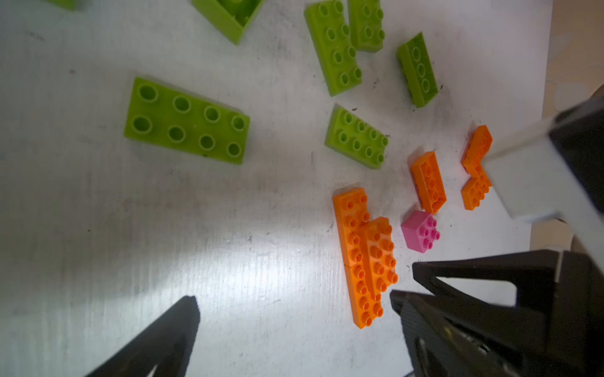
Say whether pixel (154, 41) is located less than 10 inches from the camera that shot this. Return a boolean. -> true
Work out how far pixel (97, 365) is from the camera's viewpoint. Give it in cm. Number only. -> 11.7
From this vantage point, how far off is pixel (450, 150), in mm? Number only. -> 279
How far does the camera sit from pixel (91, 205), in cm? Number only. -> 11.2
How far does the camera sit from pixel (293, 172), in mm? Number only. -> 168
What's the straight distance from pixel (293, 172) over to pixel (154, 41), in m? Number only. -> 0.113
